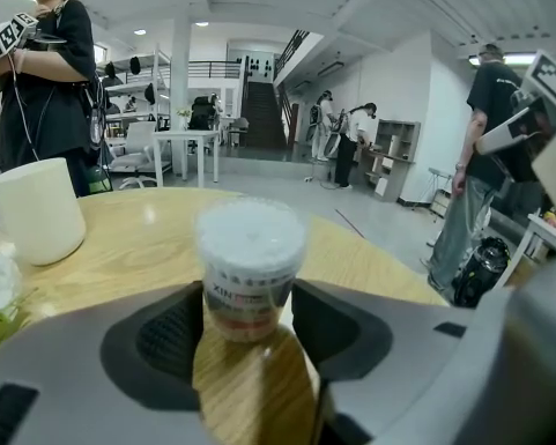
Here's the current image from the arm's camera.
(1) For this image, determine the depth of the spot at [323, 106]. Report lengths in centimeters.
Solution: 314.7 cm
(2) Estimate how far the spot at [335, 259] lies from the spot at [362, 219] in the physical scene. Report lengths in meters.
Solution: 2.080 m
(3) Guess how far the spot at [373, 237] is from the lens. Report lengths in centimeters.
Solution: 171.1 cm
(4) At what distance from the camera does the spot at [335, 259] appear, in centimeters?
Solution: 19.3 cm
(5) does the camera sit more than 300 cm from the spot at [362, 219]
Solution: No
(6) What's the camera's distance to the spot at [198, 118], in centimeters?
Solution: 267.9 cm
